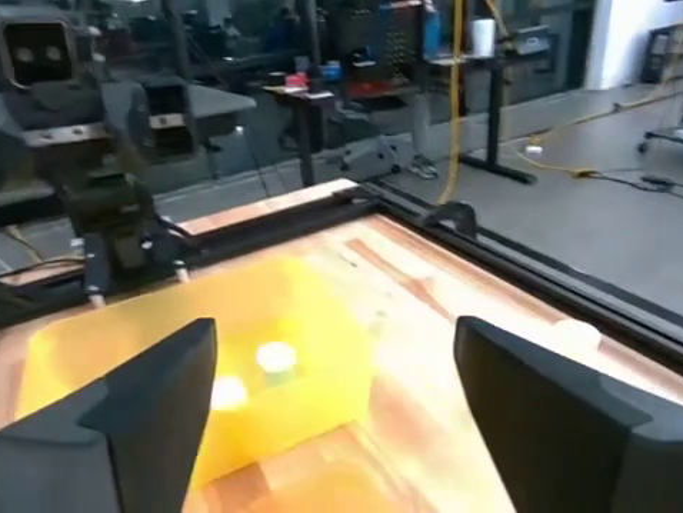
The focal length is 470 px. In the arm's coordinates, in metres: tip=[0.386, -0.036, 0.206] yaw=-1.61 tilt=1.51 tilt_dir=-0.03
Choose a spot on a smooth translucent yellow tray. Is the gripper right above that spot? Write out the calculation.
Smooth translucent yellow tray: at (270, 303)
Going straight down, the gripper lands: below the picture
Offset right in the picture ~ -0.068 m
Offset up in the picture ~ 0.336 m
Picture right, in the arm's axes = (cos(yaw), sin(yaw)) = (cos(-1.61), sin(-1.61)) = (-0.039, -0.999)
Picture up, in the arm's axes = (-sin(yaw), cos(yaw)) = (0.999, -0.039)
Move = offset right * picture right + offset up * picture up = -0.068 * (-0.039, -0.999) + 0.336 * (0.999, -0.039) = (0.338, 0.055) m
New position = tip + move = (0.386, -0.036) + (0.338, 0.055) = (0.724, 0.019) m
Length of the move = sqrt(0.338**2 + 0.055**2) = 0.342 m
Lined up (within 0.02 m)? 0.342 >= 0.02, so no
